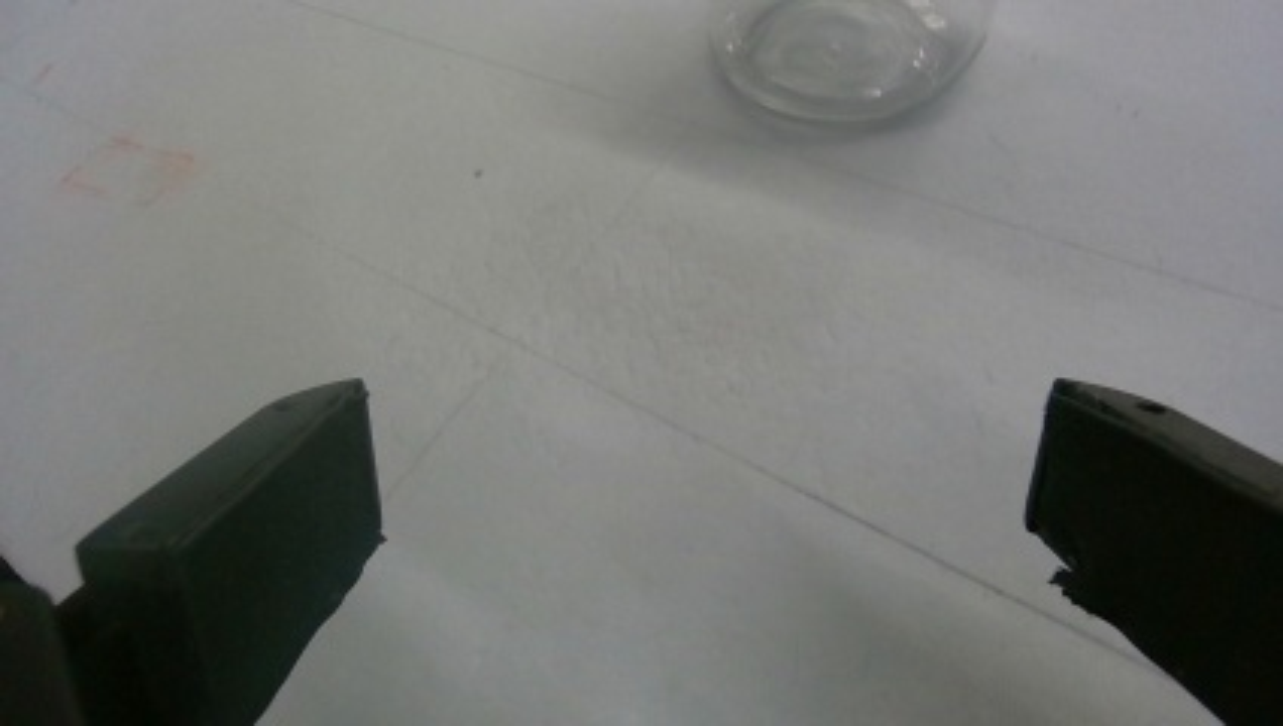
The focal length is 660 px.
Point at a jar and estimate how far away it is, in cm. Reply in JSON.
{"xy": [851, 52], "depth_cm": 21.7}
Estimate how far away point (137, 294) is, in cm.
19.7
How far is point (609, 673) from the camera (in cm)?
12.7
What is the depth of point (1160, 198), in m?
0.174
